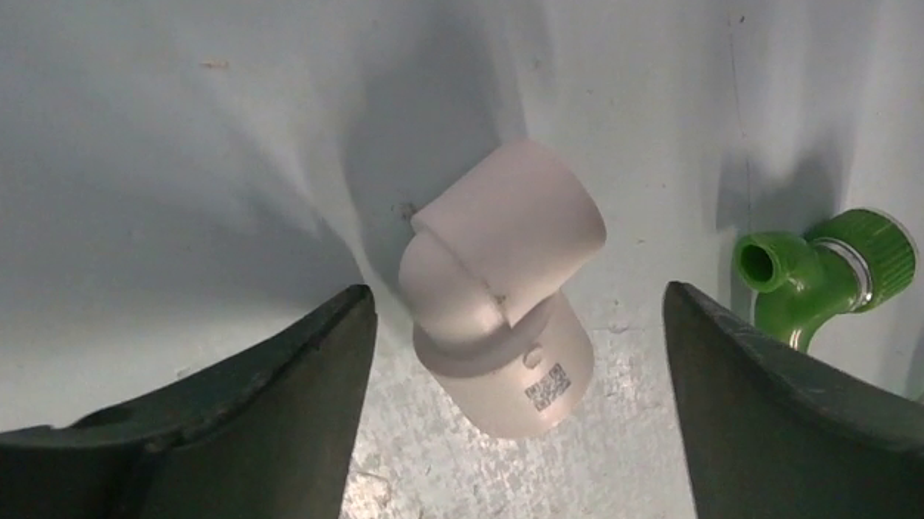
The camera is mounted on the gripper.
What's the grasp width for the white elbow fitting located at (511, 227) (cm)?
=> 5.2 cm
Depth of the green faucet located at (824, 274) from the viewer (cm)?
=> 23.1 cm
How far into the scene is the white elbow fitting located at (511, 227), counting from the camera (cm)?
=> 13.7 cm
